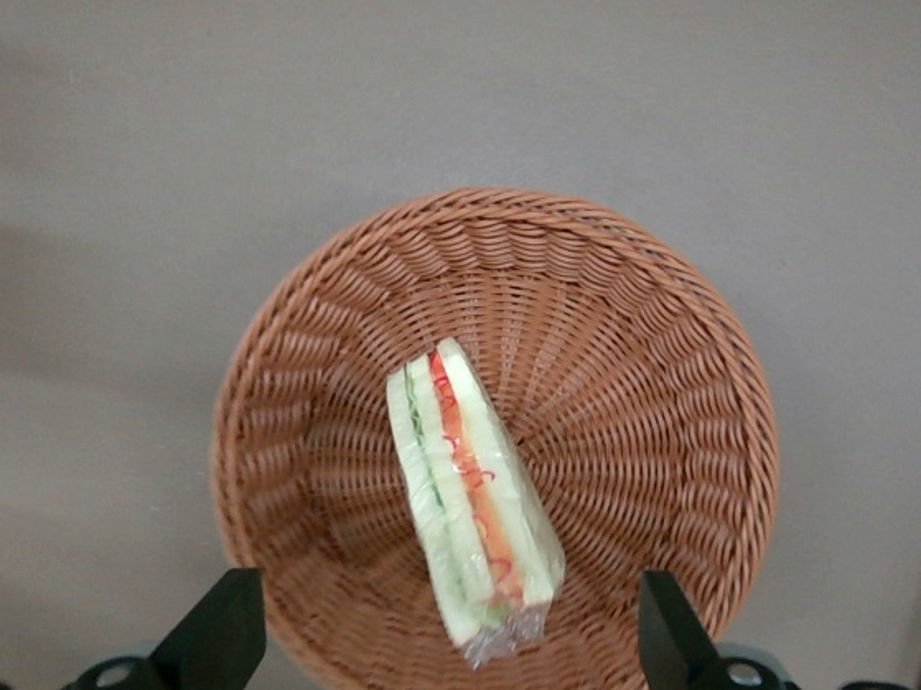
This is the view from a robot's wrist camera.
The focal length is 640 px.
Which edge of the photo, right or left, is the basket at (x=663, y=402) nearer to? Right
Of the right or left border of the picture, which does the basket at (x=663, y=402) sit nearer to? Right
